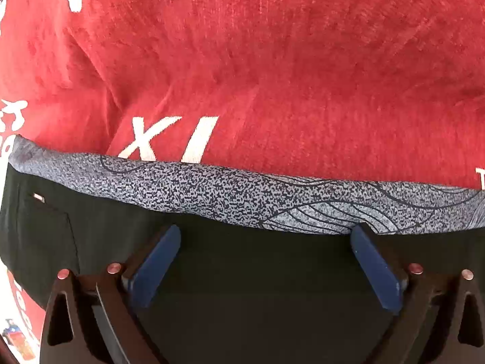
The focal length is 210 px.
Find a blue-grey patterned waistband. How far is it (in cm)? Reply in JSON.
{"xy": [307, 205], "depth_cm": 10.6}
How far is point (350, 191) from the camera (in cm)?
10.4
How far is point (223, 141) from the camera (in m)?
0.127
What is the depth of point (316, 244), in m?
0.104
